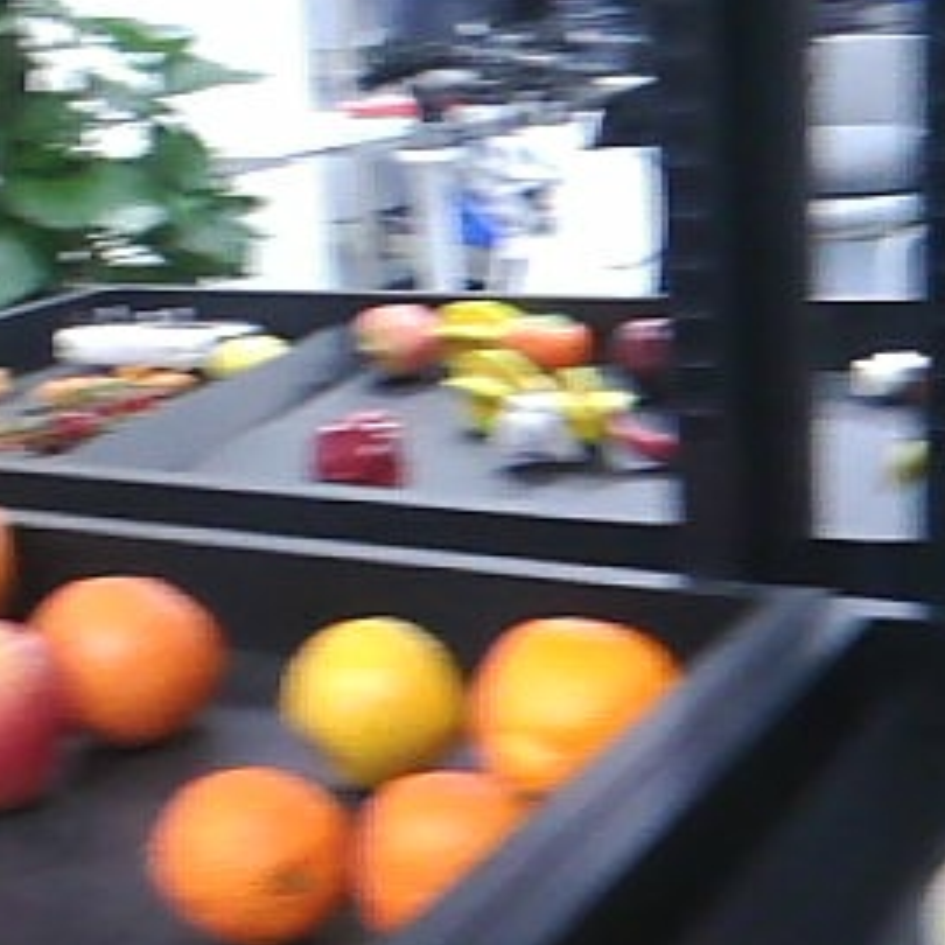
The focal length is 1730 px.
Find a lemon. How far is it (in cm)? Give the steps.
Pixel: (369, 691)
Endpoints: (321, 750), (435, 637)
Size in the image = sqrt((435 - 321)**2 + (750 - 637)**2) = 161 px
True size ~ 7.8 cm
Depth = focal length * true size / size in the image = 1730 * 7.8 / 161 = 83.8 cm
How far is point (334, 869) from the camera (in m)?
0.700
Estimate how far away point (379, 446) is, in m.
1.314
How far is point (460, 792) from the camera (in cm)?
68.2
